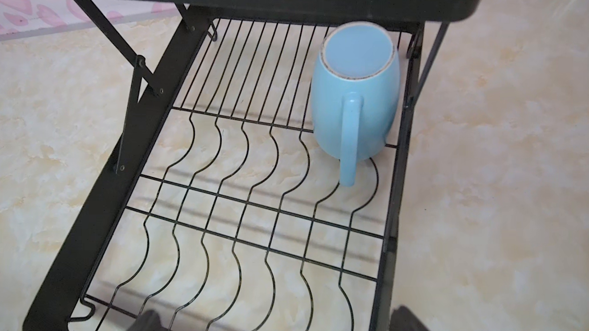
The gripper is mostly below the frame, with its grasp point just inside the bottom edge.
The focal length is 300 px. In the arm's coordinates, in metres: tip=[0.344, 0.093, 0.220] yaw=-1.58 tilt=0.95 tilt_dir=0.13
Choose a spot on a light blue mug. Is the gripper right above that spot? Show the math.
Light blue mug: at (355, 75)
Spot straight below the gripper: (314, 323)
Offset right in the picture: about 0.048 m
Offset up in the picture: about 0.155 m
Picture right, in the arm's axes = (cos(yaw), sin(yaw)) = (cos(-1.58), sin(-1.58)) = (-0.009, -1.000)
Picture up, in the arm's axes = (-sin(yaw), cos(yaw)) = (1.000, -0.009)
Move = offset right * picture right + offset up * picture up = 0.048 * (-0.009, -1.000) + 0.155 * (1.000, -0.009) = (0.155, -0.049) m
Goal = tip + move = (0.344, 0.093) + (0.155, -0.049) = (0.499, 0.044) m
Distance to move = sqrt(0.155^2 + (-0.049)^2) = 0.163 m
Lined up (within 0.02 m)? 0.163 >= 0.02, so no
